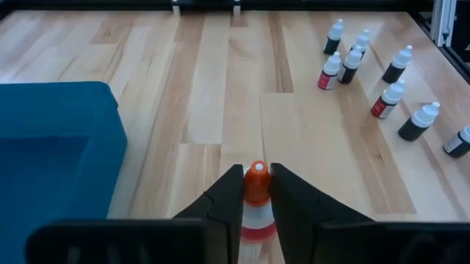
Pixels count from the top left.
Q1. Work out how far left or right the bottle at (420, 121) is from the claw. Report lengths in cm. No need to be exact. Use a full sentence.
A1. The horizontal offset in the image from the tool tip to the bottle at (420, 121) is 17 cm to the right.

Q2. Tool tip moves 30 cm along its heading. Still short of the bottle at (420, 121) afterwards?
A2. no

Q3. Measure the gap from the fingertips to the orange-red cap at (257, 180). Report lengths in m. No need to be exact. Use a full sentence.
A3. Measured at the fingertips, my distance to the orange-red cap at (257, 180) is 0.01 m.

